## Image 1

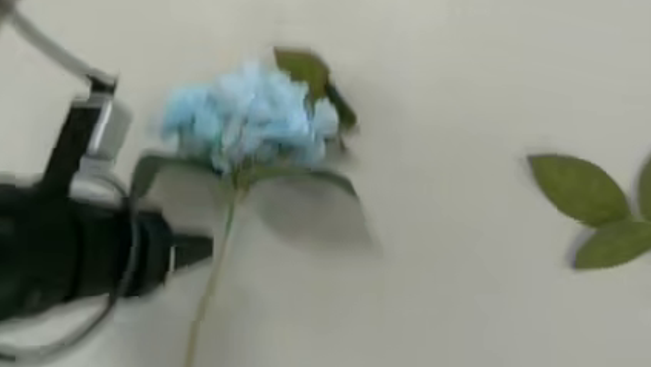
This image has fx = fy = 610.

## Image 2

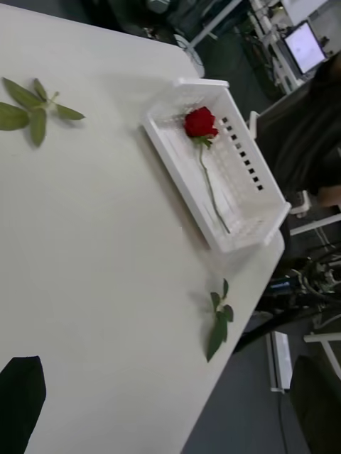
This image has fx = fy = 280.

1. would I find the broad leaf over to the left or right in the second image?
Left
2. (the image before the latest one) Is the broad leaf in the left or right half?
Right
